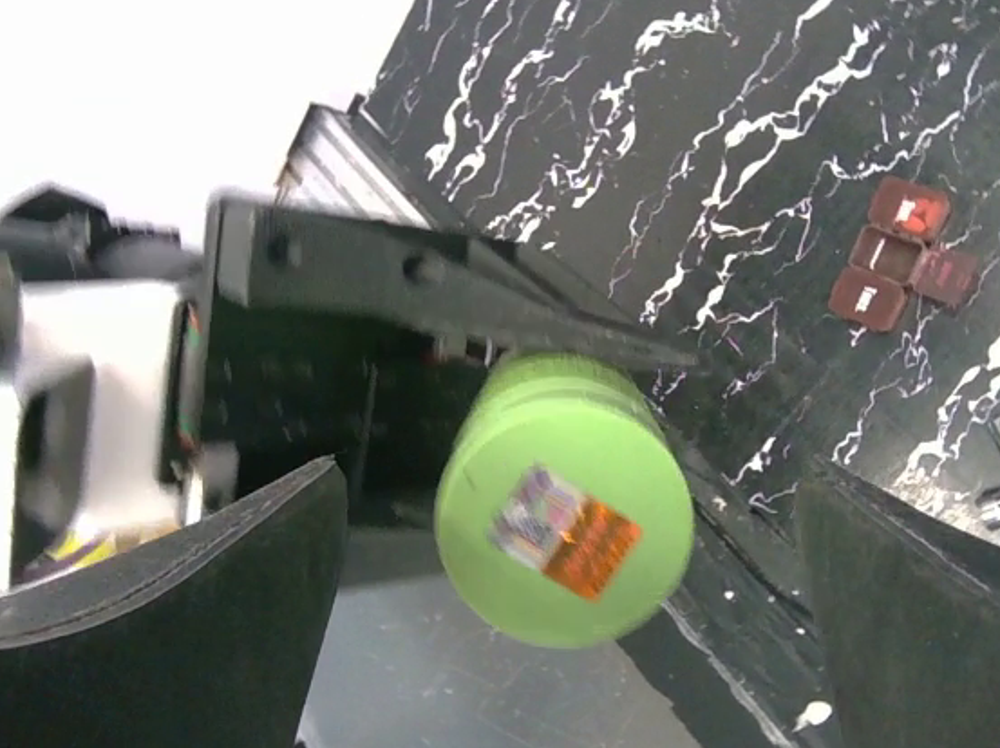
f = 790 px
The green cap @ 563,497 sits 0.5 centimeters from the gripper's fingertips.
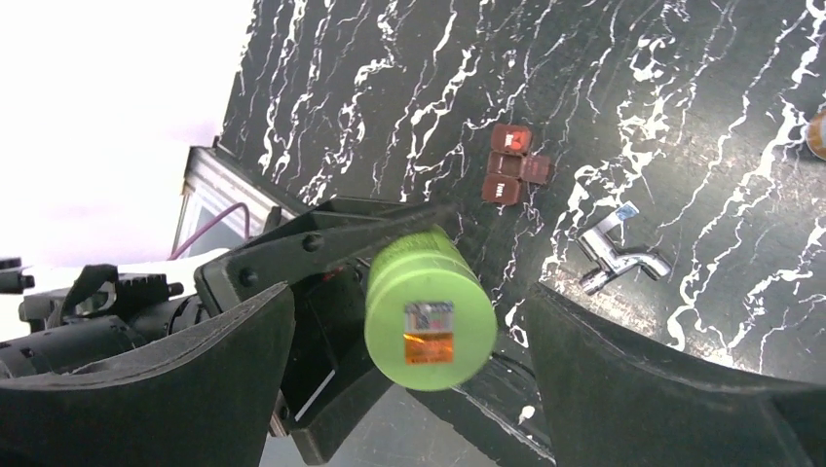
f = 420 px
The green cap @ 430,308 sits 1.2 centimeters from the gripper's fingertips.
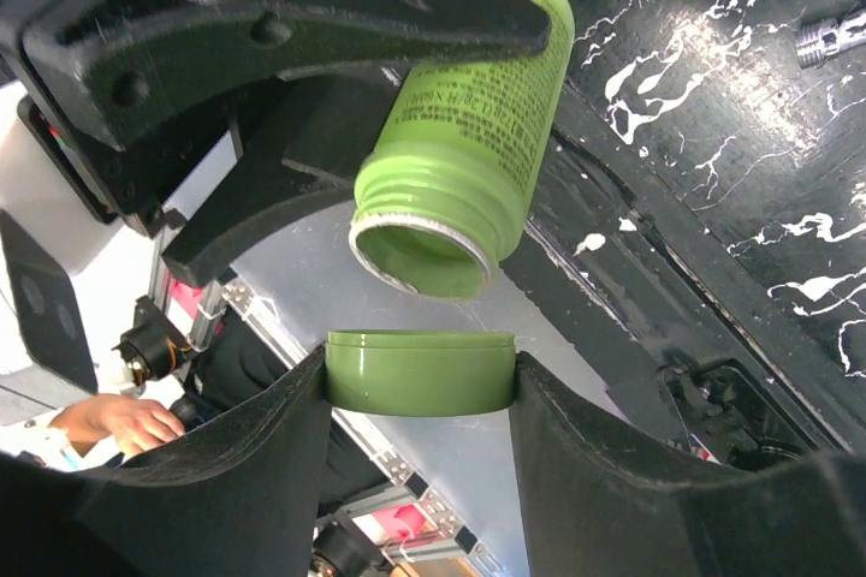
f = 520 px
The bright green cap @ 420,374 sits 3.4 centimeters from the gripper's fingertips.
